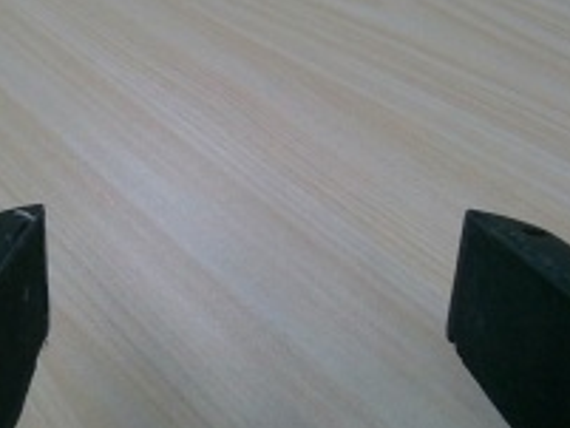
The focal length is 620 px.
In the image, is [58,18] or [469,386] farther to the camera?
[58,18]

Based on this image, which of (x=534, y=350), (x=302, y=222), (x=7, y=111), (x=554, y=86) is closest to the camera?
(x=534, y=350)

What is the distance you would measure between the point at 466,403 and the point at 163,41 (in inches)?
6.13

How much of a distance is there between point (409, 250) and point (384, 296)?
17 millimetres

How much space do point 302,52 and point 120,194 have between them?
0.088 metres

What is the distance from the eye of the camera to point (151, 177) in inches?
7.07

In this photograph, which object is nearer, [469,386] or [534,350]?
[534,350]

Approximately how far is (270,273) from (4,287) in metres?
0.093

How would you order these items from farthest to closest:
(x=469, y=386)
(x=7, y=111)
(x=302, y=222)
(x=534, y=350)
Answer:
(x=7, y=111), (x=302, y=222), (x=469, y=386), (x=534, y=350)

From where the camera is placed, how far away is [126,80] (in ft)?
0.679

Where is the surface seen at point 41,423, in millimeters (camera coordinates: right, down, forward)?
(-54, 47, 132)

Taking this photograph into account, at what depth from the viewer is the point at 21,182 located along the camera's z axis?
0.573 ft

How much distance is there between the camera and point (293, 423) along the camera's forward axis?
13.8 cm

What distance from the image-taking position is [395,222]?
175 mm

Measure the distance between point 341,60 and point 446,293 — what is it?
9.5 cm

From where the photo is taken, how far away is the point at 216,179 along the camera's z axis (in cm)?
18.1

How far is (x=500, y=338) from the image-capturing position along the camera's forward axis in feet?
0.312

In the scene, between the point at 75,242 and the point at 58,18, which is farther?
the point at 58,18

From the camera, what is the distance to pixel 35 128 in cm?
18.9

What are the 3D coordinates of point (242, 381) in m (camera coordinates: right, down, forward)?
(-0.010, 0.038, 0.143)

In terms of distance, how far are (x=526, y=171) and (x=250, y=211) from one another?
3.21 inches

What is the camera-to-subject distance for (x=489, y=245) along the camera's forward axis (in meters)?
0.097

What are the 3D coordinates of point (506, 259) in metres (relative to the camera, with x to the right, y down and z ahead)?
(0.031, 0.006, 0.093)
